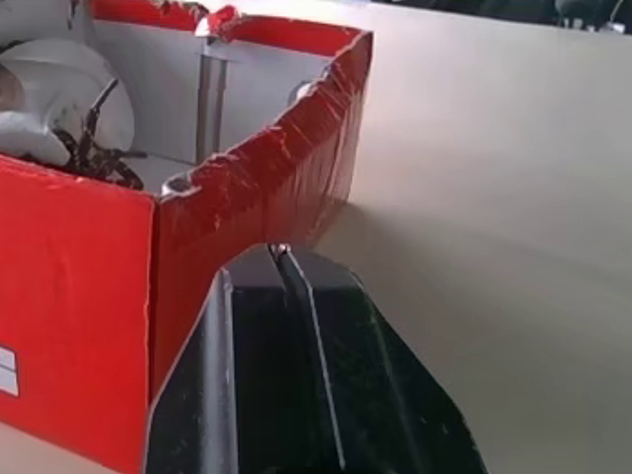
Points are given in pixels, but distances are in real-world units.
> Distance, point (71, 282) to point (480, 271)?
18.7 centimeters
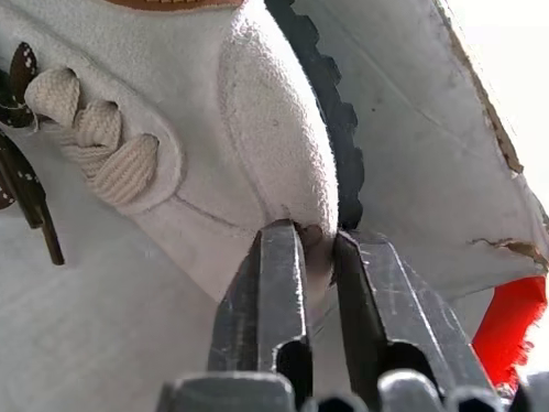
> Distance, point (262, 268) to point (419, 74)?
6.2 centimeters
